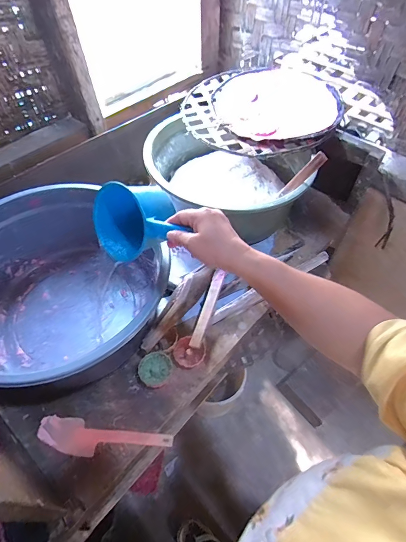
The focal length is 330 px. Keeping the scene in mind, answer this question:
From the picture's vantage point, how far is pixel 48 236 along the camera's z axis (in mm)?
776

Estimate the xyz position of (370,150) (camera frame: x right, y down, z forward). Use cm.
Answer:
(39.4, -28.2, 76.5)

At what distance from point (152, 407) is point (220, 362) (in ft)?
0.51

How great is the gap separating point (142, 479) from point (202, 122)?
3.820ft

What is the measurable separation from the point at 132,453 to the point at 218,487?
75.8 cm

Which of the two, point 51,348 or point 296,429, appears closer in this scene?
point 51,348

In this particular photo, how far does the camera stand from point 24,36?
74.0cm

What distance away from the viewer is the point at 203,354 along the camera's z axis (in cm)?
65.3

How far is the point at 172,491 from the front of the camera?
114.6cm

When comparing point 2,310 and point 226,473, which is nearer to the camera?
point 2,310

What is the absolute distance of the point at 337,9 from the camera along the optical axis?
817 millimetres

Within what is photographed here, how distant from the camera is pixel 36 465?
0.55m

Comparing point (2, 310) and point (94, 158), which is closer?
point (2, 310)

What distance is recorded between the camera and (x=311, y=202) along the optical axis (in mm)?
926

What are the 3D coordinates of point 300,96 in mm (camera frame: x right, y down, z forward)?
(269, -479, 900)

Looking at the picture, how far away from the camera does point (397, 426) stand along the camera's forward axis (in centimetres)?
30.4

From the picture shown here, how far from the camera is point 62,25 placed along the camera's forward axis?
775mm

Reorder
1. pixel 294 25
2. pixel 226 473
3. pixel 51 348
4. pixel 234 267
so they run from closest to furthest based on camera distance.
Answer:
pixel 234 267, pixel 51 348, pixel 294 25, pixel 226 473

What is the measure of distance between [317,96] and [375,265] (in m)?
0.54

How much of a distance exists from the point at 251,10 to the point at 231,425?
138.6 centimetres

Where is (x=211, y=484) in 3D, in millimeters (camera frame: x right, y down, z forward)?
(32, 746, 1162)

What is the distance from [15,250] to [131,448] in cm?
48.9

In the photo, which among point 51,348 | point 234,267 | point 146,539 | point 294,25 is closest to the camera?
point 234,267
